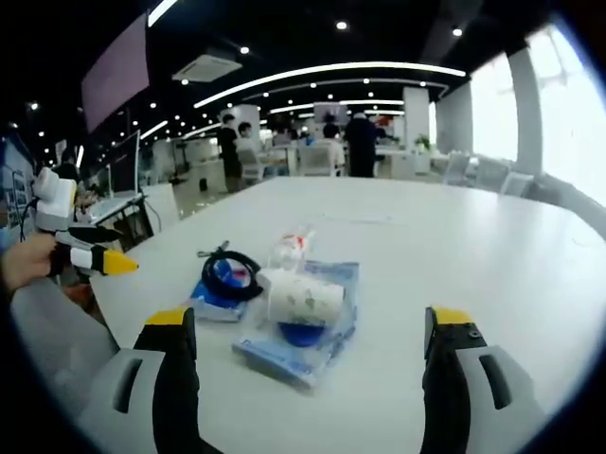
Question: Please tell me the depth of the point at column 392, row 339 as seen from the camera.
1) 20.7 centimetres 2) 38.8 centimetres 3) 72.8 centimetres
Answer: 1) 20.7 centimetres

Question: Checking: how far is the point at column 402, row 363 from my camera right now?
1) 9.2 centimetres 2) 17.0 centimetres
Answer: 2) 17.0 centimetres

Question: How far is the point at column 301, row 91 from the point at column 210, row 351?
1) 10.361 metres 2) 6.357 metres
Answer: 2) 6.357 metres

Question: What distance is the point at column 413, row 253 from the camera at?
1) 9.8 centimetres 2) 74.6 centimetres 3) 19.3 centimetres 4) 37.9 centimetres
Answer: 4) 37.9 centimetres

